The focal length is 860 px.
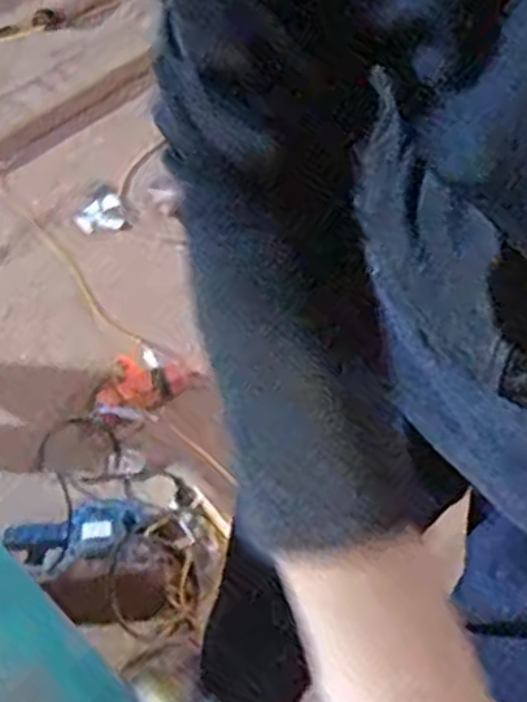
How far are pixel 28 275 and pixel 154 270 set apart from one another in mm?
256

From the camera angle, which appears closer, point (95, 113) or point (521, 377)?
point (521, 377)

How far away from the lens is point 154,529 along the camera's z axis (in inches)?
50.15

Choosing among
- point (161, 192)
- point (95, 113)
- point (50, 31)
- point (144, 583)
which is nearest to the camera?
point (144, 583)

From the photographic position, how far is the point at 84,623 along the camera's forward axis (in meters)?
1.199

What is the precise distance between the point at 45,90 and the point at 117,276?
702mm

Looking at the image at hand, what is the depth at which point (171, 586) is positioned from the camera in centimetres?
126.2

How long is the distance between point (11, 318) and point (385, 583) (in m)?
1.405

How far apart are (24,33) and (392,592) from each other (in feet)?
7.613

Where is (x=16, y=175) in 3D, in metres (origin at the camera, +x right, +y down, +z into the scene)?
(-0.567, -0.402, 1.894)

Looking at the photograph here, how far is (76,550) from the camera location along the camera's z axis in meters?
1.236

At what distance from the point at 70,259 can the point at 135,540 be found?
654mm

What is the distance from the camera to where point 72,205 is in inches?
72.24

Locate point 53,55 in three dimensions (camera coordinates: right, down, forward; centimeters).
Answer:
(-54.9, -77.5, 213.9)

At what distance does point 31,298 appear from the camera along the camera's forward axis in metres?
1.629

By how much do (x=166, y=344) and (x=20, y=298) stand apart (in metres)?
0.324

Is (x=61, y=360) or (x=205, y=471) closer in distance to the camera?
(x=205, y=471)

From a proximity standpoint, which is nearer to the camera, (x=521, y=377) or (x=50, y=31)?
(x=521, y=377)

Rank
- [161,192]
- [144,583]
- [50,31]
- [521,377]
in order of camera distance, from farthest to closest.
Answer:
1. [50,31]
2. [161,192]
3. [144,583]
4. [521,377]

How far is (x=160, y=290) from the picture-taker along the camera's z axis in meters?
1.618

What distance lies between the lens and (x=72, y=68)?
2096 millimetres

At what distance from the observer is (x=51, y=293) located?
1.631 m

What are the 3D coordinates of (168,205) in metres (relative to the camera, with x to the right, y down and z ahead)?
(-0.204, -0.310, 1.782)
